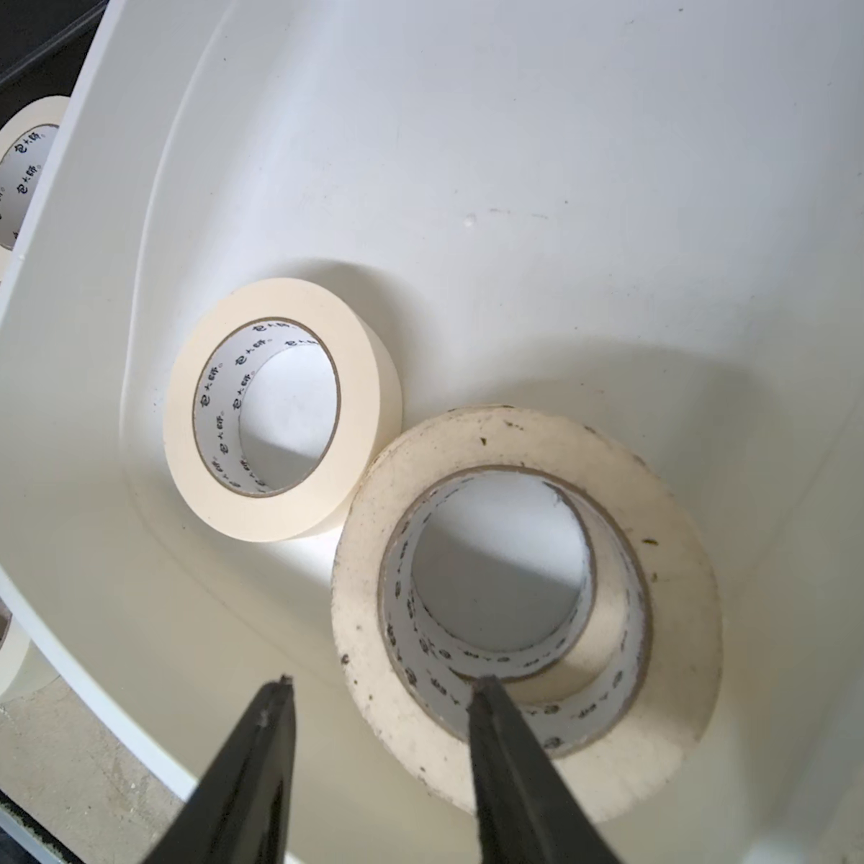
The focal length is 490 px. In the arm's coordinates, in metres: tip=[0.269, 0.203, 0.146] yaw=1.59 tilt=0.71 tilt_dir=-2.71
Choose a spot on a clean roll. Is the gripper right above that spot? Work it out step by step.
Clean roll: pixel (286, 299)
Where the gripper would land: (474, 604)
Gap right in the image ≈ -0.079 m
Gap up in the image ≈ 0.131 m
Image right, in the arm's axes = (cos(yaw), sin(yaw)) = (cos(1.59), sin(1.59)) = (-0.019, 1.000)
Image up, in the arm's axes = (-sin(yaw), cos(yaw)) = (-1.000, -0.019)
Move = gap right * image right + gap up * image up = -0.079 * (-0.019, 1.000) + 0.131 * (-1.000, -0.019) = (-0.129, -0.081) m
Target = tip + move = (0.269, 0.203) + (-0.129, -0.081) = (0.140, 0.122) m
Distance to move = sqrt((-0.129)^2 + (-0.081)^2) = 0.152 m
Lined up (within 0.02 m)? 0.152 >= 0.02, so no
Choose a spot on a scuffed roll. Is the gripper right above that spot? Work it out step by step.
Scuffed roll: pixel (525, 438)
Where the gripper would land: (474, 604)
Gap right in the image ≈ 0.028 m
Gap up in the image ≈ 0.057 m
Image right, in the arm's axes = (cos(yaw), sin(yaw)) = (cos(1.59), sin(1.59)) = (-0.019, 1.000)
Image up, in the arm's axes = (-sin(yaw), cos(yaw)) = (-1.000, -0.019)
Move = gap right * image right + gap up * image up = 0.028 * (-0.019, 1.000) + 0.057 * (-1.000, -0.019) = (-0.058, 0.027) m
Target = tip + move = (0.269, 0.203) + (-0.058, 0.027) = (0.211, 0.230) m
Distance to move = sqrt((-0.058)^2 + 0.027^2) = 0.064 m
Lined up (within 0.02 m)? 0.064 >= 0.02, so no
